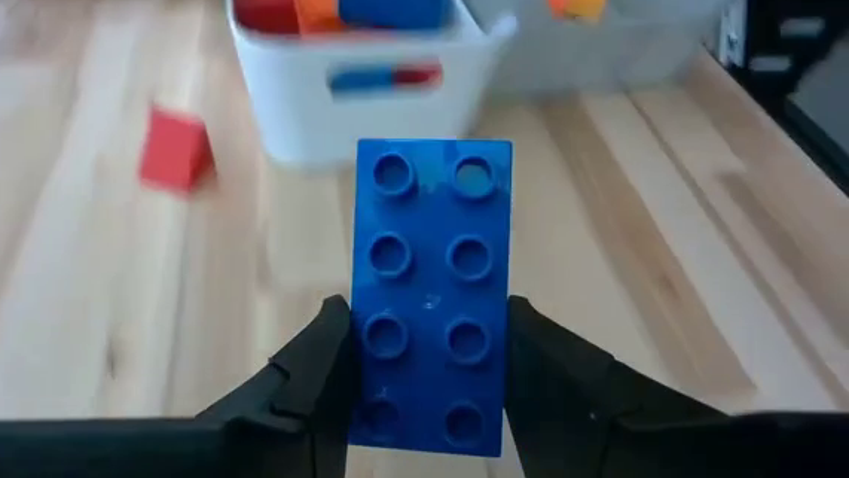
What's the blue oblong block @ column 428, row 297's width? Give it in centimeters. I'd estimate 3.0 centimeters.
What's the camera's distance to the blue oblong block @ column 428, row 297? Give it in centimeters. Depth: 9.4 centimeters.
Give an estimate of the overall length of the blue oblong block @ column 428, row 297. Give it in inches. Approximately 2.4 inches.
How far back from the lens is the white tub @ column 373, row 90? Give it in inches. Depth: 9.3 inches.
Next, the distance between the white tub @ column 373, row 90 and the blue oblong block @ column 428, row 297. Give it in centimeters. Around 16.6 centimeters, point to point.
